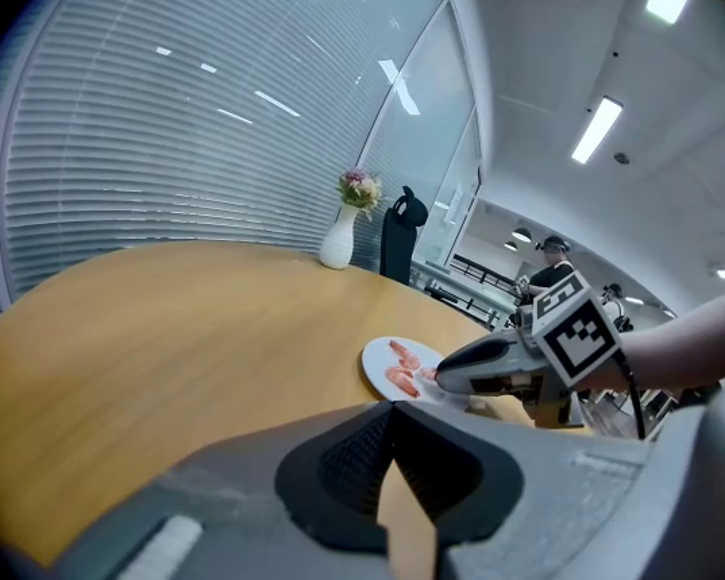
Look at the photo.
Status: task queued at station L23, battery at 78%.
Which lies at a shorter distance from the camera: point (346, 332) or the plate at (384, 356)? The plate at (384, 356)
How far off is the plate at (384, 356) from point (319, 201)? About 71.2 cm
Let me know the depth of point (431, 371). About 26.4 cm
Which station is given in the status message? The station given is L23.
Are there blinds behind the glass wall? Yes, there are.
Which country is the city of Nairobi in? Kenya
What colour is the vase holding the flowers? White
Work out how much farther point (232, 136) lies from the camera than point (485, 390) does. About 25.5 cm
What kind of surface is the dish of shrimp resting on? It is resting on a wooden-looking table.
